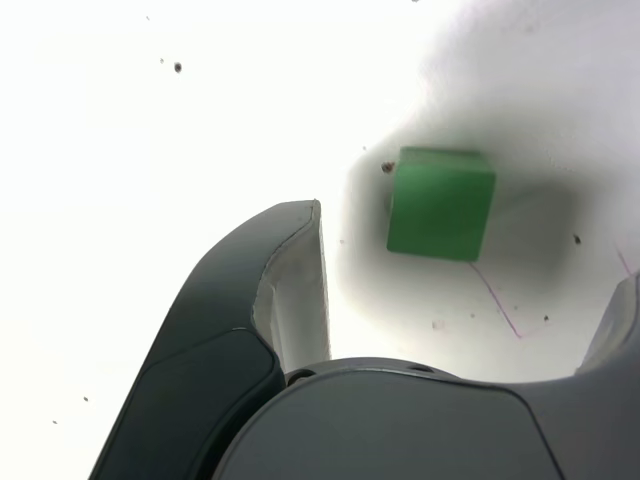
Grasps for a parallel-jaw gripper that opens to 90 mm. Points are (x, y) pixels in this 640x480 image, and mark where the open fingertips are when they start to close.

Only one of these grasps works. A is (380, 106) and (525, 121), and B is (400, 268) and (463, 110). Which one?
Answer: B

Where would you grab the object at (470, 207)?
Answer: [[370, 188], [501, 206]]

